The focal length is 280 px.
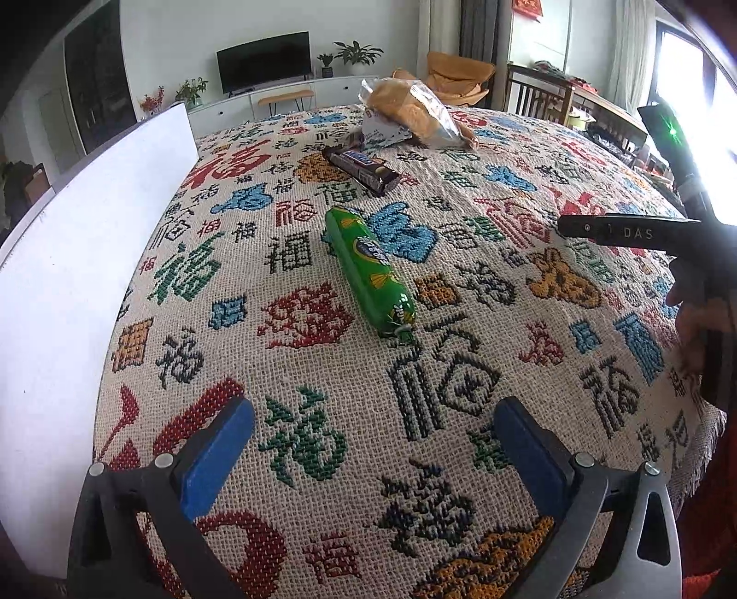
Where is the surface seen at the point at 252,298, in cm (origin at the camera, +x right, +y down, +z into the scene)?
(-6.8, -1.0, 15.0)

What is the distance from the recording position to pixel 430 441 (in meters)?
0.104

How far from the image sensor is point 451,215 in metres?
0.199

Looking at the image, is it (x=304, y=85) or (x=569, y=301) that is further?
(x=304, y=85)

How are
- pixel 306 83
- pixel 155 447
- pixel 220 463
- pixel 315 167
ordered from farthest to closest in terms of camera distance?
pixel 306 83
pixel 315 167
pixel 155 447
pixel 220 463

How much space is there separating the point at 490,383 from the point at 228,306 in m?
0.143

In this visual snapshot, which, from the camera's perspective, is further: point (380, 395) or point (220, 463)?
point (380, 395)

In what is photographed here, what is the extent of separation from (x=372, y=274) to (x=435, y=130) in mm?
246

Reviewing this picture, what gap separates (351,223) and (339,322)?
0.060m

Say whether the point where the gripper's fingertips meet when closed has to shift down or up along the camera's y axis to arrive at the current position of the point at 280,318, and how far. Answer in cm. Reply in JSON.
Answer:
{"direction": "up", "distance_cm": 3.4}

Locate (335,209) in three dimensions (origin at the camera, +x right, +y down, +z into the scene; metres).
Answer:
(-0.024, -0.067, 0.168)

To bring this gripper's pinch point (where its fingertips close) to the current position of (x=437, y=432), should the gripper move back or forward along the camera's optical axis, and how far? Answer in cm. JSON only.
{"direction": "back", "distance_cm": 2.4}

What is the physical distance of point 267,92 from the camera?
1.806 m

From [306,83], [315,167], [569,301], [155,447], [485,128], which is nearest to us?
[155,447]

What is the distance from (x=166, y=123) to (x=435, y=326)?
347mm

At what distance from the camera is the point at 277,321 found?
0.140 metres

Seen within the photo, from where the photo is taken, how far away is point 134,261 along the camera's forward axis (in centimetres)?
16.5

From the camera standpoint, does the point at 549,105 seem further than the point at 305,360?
Yes

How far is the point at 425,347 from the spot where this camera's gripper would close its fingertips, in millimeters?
32

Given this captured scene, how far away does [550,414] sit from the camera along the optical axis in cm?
10.6

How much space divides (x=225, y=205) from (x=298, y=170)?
0.081 metres

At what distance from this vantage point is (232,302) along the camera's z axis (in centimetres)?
14.8

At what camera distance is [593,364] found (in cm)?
12.0

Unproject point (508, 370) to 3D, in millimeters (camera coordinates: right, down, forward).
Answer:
(64, 25, 122)

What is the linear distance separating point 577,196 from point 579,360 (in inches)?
9.36

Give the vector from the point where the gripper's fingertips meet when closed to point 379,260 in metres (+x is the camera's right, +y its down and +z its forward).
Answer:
(0.004, -0.062, 0.008)

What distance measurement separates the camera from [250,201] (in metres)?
0.218
